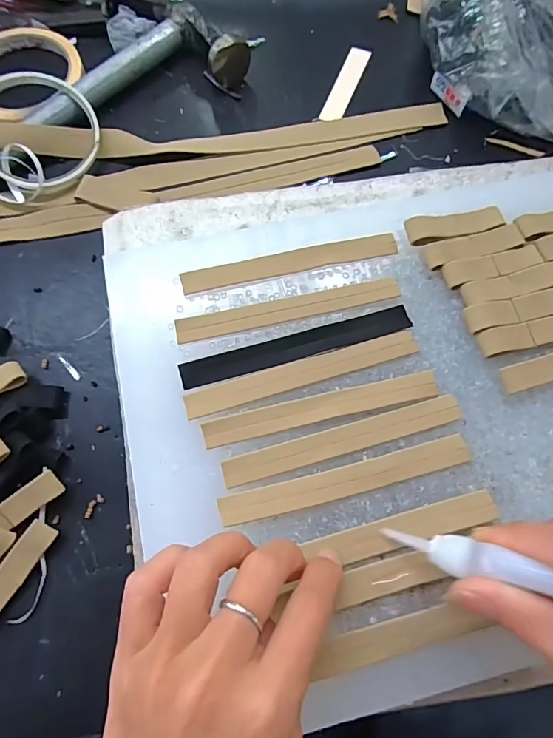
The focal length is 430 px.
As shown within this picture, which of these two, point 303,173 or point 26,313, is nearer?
point 26,313

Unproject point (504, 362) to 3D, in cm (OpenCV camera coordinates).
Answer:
(12.9, -0.4, 24.5)

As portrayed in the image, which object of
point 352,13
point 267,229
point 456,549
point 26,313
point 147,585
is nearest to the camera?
point 147,585

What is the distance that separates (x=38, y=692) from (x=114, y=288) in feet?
0.729

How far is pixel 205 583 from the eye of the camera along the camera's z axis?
15.9 cm

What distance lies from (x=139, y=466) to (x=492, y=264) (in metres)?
0.230

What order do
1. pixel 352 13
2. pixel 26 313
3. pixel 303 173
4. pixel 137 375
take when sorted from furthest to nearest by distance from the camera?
pixel 352 13, pixel 303 173, pixel 26 313, pixel 137 375

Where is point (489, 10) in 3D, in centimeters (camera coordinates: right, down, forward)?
(14.8, -25.0, 30.2)

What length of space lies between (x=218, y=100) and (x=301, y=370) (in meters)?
0.256

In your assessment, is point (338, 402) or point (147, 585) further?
point (338, 402)

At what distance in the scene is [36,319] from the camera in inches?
11.61

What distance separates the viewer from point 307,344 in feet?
0.808

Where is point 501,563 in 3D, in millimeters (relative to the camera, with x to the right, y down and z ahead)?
(88, 76, 169)

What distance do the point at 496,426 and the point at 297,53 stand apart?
1.124 feet

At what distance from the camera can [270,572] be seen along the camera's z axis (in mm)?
165

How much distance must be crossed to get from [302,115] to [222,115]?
0.066 metres

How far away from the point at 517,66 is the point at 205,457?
338 mm

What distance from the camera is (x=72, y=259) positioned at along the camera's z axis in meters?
0.309

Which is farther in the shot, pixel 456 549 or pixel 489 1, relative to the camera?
pixel 489 1

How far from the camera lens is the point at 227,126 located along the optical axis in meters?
0.351

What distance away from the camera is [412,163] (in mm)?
344

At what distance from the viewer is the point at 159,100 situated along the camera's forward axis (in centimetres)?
35.4

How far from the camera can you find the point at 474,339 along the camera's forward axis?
0.246 m
